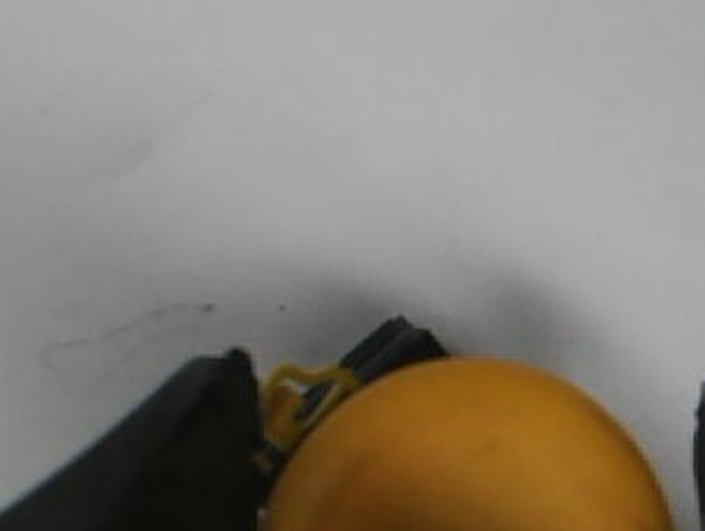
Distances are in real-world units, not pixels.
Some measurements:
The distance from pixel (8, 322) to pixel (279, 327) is 3.9 cm.
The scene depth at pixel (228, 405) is 11.8 cm.
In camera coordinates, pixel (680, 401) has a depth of 18.0 cm.
